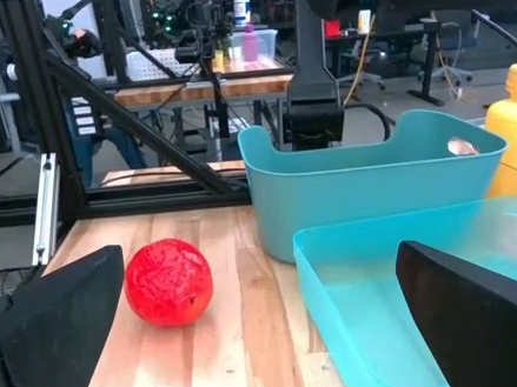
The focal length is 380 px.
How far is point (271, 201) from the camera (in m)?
0.38
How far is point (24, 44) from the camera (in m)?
0.46
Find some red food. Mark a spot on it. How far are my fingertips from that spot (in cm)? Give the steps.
Where the fingertips would meet: pixel (269, 265), depth ≈ 10.9 cm
Red food: pixel (168, 273), depth ≈ 32.6 cm
Forward = object depth - fingertip depth = 32.6 - 10.9 = 21.7 cm
Right of the fingertips ≈ -6.4 cm
Down from the fingertips ≈ 4.4 cm
Distance = √(forward² + right² + down²) = √(21.7² + (-6.4)² + 4.4²) = 23.0 cm
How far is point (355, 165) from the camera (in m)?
0.54
